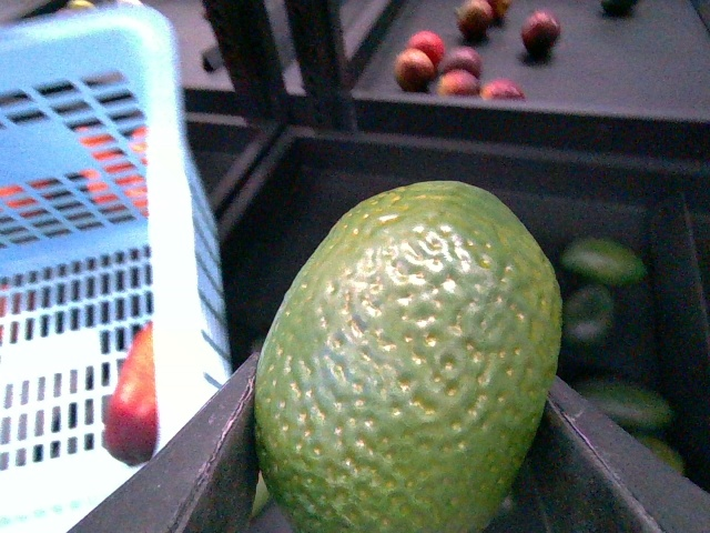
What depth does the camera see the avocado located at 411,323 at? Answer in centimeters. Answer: The depth is 6.9 centimeters.
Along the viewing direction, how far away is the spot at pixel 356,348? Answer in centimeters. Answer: Roughly 7.0 centimeters.
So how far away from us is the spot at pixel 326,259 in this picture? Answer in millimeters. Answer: Maybe 81 millimeters.
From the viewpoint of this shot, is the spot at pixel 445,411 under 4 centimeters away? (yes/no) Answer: no
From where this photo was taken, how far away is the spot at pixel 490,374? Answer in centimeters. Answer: Somewhere near 6.9 centimeters.
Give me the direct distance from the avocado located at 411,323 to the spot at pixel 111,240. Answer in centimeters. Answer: approx 41.6 centimeters
